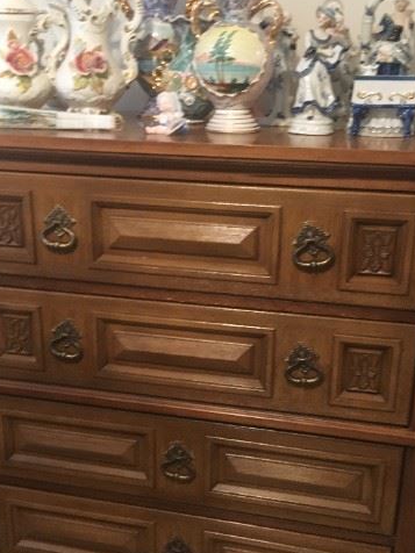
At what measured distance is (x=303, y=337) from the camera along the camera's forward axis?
49.5 inches

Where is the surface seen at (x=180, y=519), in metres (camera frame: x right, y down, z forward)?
(-0.05, 0.48, 1.43)

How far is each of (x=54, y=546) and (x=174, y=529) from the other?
0.95ft

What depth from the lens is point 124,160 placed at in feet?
4.07

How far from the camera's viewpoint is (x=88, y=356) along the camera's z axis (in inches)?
54.0

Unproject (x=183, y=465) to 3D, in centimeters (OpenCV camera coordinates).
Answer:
(-5, 36, 139)

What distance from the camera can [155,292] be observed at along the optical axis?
1.30 m

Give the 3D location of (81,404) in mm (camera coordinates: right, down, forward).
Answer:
(-243, 249, 1408)

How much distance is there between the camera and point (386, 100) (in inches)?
51.1

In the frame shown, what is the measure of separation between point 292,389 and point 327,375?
7 cm

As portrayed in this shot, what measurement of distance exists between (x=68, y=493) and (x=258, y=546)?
0.40 m

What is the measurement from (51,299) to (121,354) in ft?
0.54

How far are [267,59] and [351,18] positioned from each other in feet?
1.12

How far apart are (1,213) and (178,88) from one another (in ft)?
1.37

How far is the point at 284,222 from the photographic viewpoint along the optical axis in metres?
1.21

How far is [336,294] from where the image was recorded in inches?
48.1

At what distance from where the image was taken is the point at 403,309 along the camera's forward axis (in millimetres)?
1206

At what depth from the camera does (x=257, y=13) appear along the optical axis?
142 centimetres
